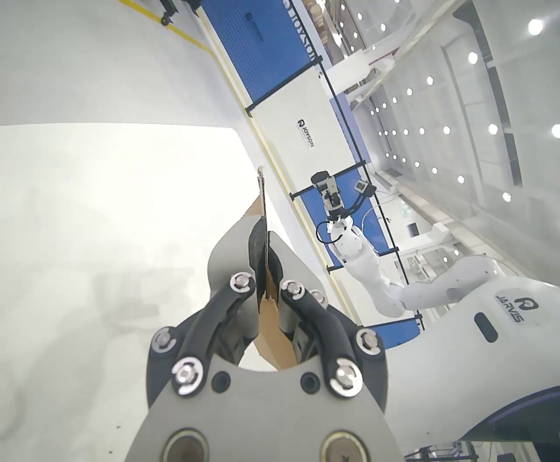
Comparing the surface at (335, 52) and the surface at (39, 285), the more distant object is the surface at (335, 52).
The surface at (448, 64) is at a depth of 12 feet.
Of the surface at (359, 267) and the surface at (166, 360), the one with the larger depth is the surface at (359, 267).
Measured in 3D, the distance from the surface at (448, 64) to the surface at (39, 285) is 21 feet.
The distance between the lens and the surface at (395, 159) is 21 feet.
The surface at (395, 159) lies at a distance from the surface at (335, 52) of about 13 feet.
